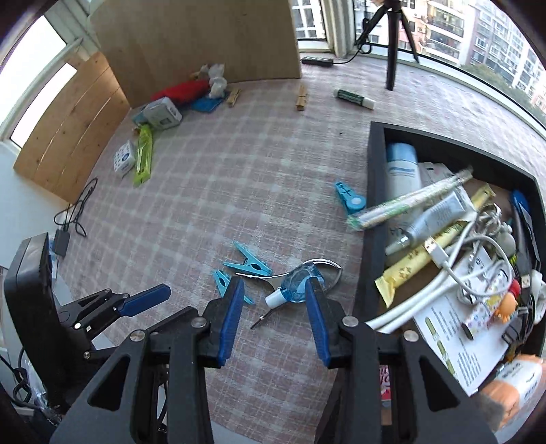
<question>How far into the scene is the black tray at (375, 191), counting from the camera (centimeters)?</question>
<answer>17.1 cm.</answer>
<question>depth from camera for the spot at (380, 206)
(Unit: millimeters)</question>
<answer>159 mm.</answer>
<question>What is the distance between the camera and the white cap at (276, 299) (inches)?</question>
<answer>7.0 in.</answer>
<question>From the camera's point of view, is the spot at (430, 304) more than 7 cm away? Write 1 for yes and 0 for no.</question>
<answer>1</answer>
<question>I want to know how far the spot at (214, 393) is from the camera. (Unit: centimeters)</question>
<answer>18.2 cm.</answer>
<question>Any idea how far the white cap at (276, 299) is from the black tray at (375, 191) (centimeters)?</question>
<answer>13.1 cm.</answer>
